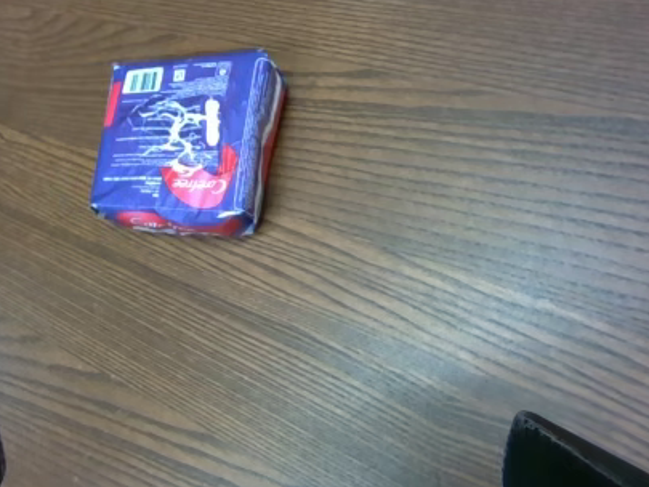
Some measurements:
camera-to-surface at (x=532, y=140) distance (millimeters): 344
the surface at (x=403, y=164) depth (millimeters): 361
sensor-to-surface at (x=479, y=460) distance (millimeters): 313
